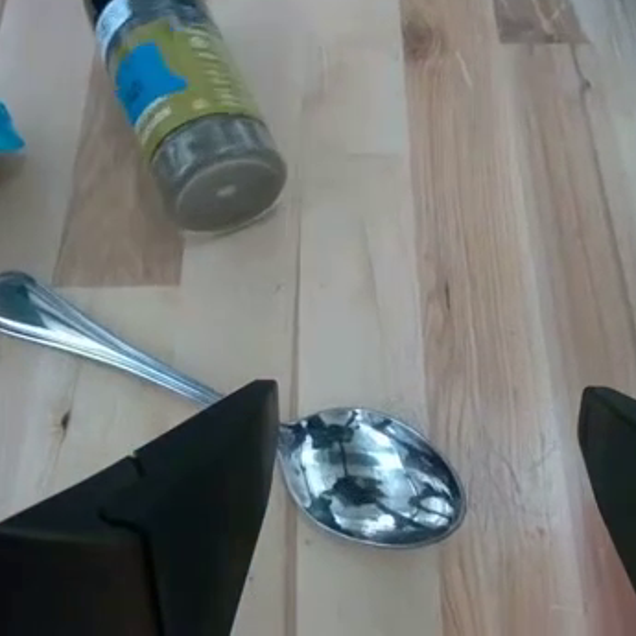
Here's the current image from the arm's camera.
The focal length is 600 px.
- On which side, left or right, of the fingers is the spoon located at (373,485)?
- left
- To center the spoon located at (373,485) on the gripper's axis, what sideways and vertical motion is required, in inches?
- left 0.5 inches / down 2.2 inches
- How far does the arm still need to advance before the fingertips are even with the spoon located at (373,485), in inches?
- 2.0 inches
